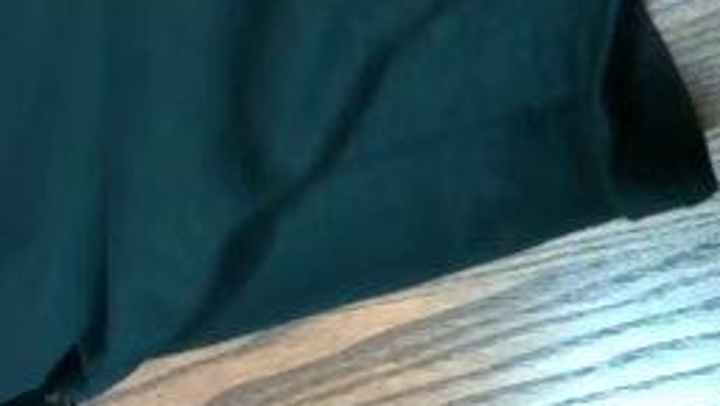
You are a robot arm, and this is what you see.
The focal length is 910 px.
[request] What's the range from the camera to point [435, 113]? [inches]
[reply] 8.9 inches
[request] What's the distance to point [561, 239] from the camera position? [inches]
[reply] 9.0 inches
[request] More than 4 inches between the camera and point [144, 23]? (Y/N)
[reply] Y
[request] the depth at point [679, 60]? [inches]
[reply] 7.9 inches
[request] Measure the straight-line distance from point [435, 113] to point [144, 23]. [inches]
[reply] 3.3 inches
